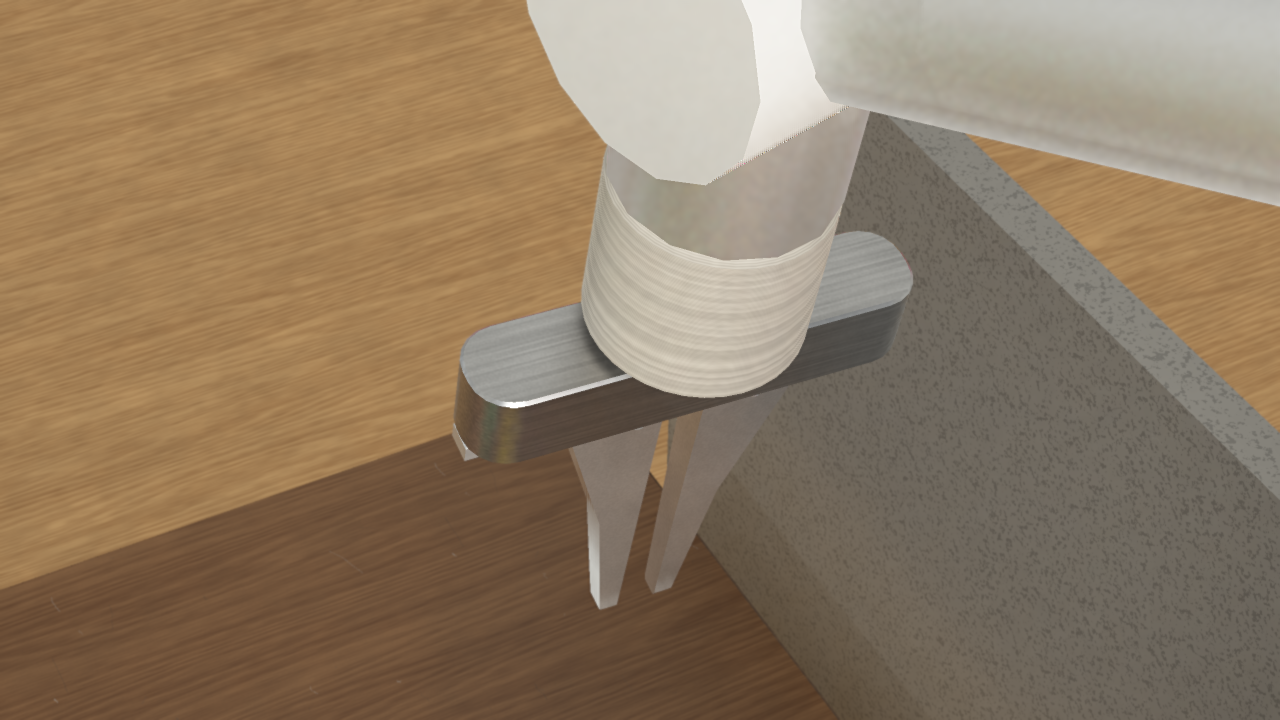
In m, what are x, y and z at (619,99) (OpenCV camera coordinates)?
(-0.004, -0.056, 0.534)

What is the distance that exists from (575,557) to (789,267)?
519mm

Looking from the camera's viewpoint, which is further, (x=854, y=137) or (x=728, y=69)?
(x=854, y=137)

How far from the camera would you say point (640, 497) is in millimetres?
687

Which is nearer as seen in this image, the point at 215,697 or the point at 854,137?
the point at 854,137

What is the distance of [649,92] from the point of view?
0.52 m

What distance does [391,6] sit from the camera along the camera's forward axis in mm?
2979

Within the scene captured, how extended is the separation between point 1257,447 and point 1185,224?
1.93 metres

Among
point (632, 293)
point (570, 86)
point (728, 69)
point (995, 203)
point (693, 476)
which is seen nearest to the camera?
point (728, 69)

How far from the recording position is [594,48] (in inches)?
20.97

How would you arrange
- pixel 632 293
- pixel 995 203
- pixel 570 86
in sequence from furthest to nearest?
pixel 995 203, pixel 632 293, pixel 570 86

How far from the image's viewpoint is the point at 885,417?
1018 mm

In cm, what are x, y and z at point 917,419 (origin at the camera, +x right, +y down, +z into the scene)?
(11.1, 2.4, 99.3)

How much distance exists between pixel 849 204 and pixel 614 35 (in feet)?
1.55

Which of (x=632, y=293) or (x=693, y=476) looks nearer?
(x=632, y=293)

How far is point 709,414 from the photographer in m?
0.67

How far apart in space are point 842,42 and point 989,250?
1.384 ft

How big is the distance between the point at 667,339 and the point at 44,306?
6.738ft

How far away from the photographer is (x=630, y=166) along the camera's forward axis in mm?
570

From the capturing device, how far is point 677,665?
3.416 feet

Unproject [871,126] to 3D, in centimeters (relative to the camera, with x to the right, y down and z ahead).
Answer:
(8.9, -8.9, 95.2)

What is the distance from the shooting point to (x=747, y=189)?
1.821 feet
